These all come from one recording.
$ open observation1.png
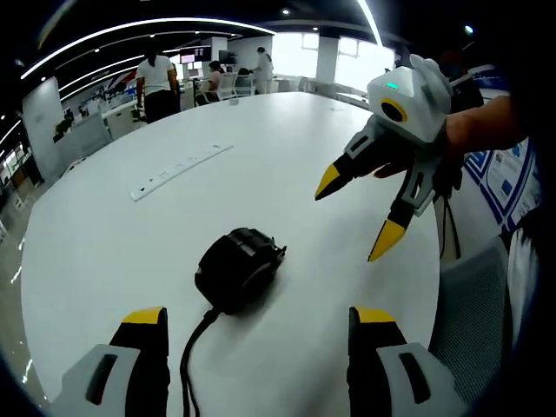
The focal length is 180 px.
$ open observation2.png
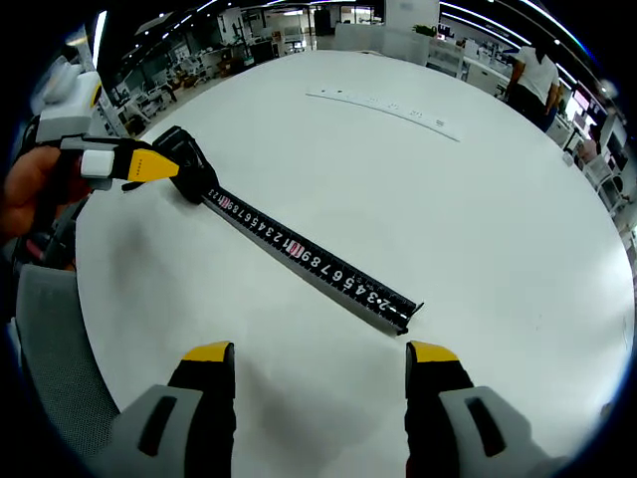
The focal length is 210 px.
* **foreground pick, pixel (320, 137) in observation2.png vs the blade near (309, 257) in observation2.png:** The blade near (309, 257) in observation2.png.
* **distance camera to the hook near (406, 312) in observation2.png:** 13.3 centimetres.
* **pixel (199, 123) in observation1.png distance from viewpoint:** 62.6 centimetres.
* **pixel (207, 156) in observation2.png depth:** 26.1 centimetres.
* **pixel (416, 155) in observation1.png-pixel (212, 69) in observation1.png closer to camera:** Pixel (416, 155) in observation1.png.
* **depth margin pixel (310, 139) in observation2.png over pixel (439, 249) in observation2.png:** 8.4 centimetres.
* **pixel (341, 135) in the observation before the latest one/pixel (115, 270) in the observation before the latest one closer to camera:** Pixel (115, 270) in the observation before the latest one.
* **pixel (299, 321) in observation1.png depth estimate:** 18.5 centimetres.
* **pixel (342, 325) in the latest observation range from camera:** 14.7 centimetres.
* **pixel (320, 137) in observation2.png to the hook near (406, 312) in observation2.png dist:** 23.4 centimetres.
